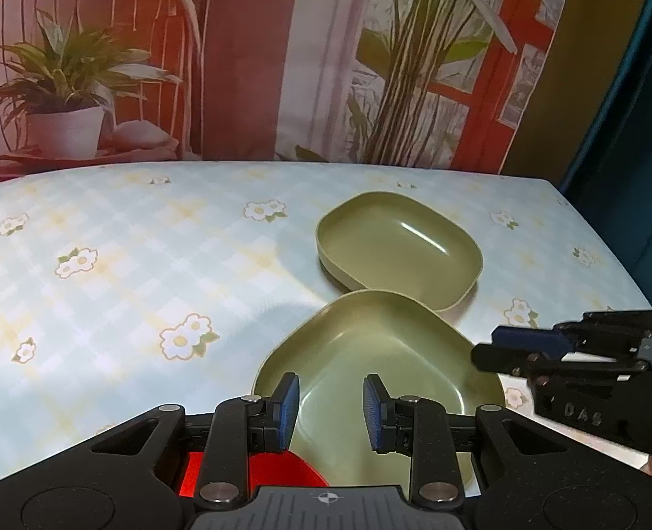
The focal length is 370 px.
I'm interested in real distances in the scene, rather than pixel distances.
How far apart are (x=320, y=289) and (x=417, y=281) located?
3.39 inches

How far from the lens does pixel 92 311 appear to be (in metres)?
0.251

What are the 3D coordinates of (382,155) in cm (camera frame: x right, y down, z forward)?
(8.3, -16.3, 53.7)

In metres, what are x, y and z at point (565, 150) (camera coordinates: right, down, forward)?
(0.460, -0.232, 0.594)

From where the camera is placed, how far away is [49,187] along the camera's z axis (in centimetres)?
35.7

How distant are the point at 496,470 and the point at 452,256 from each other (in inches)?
11.65

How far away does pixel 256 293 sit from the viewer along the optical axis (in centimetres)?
29.0

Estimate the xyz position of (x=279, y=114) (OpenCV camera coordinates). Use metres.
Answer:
(-0.062, -0.204, 0.476)

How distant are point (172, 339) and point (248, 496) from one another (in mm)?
213

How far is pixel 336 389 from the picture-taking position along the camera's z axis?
0.753 ft

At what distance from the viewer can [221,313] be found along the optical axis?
271 mm

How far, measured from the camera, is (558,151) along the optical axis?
23.03 inches

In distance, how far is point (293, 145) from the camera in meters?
0.512

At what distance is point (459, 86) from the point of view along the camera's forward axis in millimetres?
462

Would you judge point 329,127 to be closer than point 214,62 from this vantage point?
No

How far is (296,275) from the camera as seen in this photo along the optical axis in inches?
12.20

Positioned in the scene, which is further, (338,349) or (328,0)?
(328,0)

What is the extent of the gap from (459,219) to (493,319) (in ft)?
0.484

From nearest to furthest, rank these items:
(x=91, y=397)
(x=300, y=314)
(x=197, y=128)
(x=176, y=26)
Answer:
(x=91, y=397)
(x=300, y=314)
(x=176, y=26)
(x=197, y=128)

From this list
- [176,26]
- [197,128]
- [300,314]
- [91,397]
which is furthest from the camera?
[197,128]

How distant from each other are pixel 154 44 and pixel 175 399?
0.409 metres

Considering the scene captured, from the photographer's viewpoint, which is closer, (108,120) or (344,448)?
(344,448)

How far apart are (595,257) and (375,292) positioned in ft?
1.281
